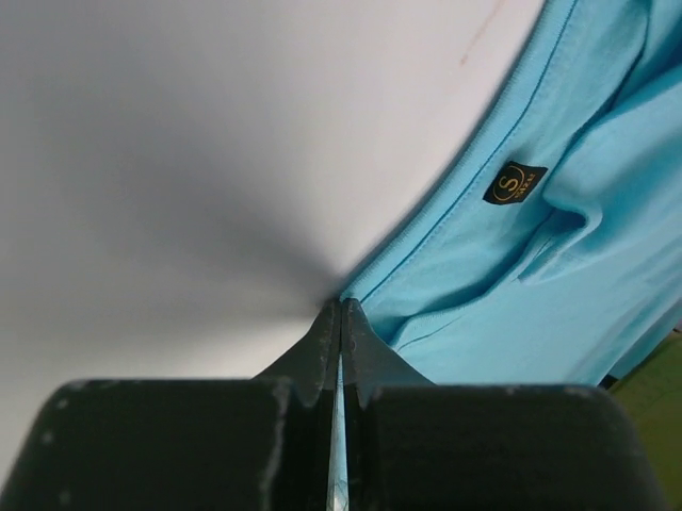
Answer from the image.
Q: Would someone who claims the turquoise cloth seen at 544,260 lies left of the image centre be mistaken?
A: yes
Q: In a right-to-left scan of the image, is the small dark label seen at 515,181 met after or before the midpoint?
A: before
